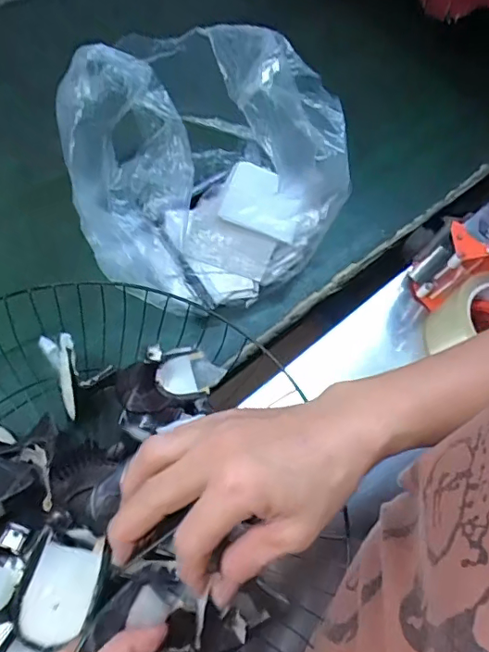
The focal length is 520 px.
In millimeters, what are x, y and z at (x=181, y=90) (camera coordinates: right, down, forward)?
(-66, -249, 548)

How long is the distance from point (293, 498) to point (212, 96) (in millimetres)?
434

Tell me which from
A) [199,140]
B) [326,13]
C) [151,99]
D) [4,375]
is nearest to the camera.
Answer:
[4,375]

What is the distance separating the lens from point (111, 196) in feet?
1.571

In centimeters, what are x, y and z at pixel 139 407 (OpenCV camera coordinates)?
(-8.2, 6.4, 40.6)

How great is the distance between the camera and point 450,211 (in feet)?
2.169

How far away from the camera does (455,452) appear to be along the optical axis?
0.764 feet

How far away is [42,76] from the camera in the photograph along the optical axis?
59.4 centimetres

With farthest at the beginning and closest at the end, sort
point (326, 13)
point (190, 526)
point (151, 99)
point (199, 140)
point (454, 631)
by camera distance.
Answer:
point (326, 13) > point (199, 140) > point (151, 99) > point (190, 526) > point (454, 631)

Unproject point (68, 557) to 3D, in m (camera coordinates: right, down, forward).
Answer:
(-0.108, 0.142, 0.319)

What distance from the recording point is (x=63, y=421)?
0.429 metres

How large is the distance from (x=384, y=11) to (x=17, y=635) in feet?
2.690

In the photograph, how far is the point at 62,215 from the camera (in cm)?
52.4

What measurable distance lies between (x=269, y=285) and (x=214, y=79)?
8.37 inches

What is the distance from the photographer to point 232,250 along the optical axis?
20.46 inches

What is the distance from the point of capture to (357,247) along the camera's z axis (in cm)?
61.0

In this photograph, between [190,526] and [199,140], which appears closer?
[190,526]

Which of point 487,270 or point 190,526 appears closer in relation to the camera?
point 190,526

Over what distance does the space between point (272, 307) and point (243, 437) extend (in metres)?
0.269

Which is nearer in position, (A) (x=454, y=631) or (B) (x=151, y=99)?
(A) (x=454, y=631)

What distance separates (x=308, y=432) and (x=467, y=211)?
1.616 feet

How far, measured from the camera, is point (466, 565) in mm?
185

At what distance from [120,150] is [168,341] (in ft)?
0.618
